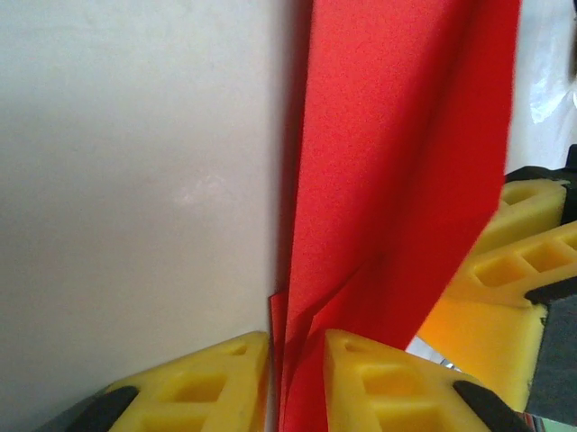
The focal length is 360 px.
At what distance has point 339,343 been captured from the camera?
81 mm

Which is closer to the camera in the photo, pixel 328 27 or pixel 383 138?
pixel 328 27

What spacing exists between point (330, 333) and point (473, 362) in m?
0.045

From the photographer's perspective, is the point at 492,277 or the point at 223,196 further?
the point at 492,277

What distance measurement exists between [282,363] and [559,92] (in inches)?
9.55

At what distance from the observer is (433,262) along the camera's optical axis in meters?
0.098

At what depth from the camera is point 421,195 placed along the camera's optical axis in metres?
0.102

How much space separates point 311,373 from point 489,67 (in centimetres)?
9.5

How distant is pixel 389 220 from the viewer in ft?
0.353

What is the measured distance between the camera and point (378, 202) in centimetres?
10.1

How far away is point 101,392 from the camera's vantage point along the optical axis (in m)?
0.065

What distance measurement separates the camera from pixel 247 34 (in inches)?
2.41

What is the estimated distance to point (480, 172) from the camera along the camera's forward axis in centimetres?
9.0

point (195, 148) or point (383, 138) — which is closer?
point (195, 148)

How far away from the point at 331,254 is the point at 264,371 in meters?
0.034

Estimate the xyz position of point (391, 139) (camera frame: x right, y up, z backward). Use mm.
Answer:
(28, 21, -96)

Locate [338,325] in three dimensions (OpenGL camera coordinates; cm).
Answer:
(1.5, -3.3, -10.6)
